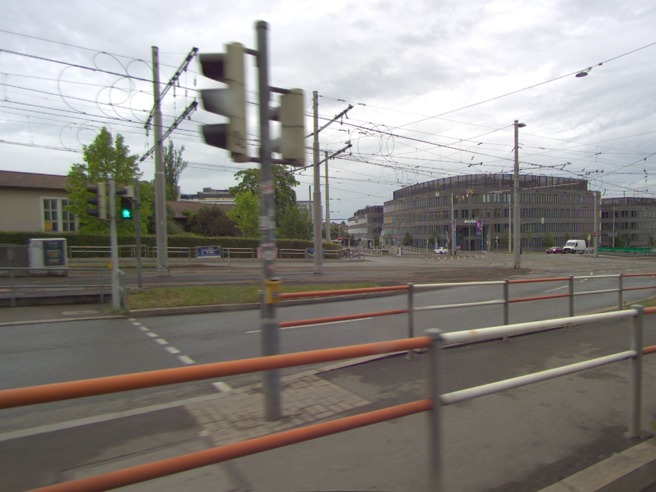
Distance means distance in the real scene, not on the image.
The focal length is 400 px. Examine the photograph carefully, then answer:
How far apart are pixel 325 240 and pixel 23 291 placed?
3358cm

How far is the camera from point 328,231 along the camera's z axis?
161 ft

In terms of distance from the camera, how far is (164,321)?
29.2 feet

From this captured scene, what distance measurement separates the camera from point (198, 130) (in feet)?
10.2

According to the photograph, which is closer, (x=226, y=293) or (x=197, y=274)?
(x=226, y=293)

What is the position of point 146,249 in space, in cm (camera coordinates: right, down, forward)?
(-1472, 26, 3363)

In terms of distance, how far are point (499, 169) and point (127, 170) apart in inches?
1171

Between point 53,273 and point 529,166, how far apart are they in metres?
28.7

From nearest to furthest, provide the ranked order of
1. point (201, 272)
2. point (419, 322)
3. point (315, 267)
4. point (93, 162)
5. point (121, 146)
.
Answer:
point (419, 322) → point (201, 272) → point (315, 267) → point (93, 162) → point (121, 146)

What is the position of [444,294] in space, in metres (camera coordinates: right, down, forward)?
(3.96, 1.60, 13.55)

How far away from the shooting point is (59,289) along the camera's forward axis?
460 inches

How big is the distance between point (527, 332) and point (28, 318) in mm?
9913

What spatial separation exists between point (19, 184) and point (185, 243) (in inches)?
864

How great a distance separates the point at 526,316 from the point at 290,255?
30.8 meters

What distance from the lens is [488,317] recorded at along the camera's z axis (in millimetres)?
9216

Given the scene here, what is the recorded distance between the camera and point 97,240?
32049 millimetres

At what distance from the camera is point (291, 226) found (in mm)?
52443

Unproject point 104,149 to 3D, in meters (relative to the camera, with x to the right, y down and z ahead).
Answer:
(-18.18, -7.53, 33.95)

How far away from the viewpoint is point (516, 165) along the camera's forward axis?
29.3 m

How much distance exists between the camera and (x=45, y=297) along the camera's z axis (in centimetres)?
1060

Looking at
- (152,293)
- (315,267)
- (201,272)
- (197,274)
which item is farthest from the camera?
(315,267)

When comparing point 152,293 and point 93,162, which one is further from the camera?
point 93,162

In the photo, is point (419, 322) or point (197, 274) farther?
point (197, 274)
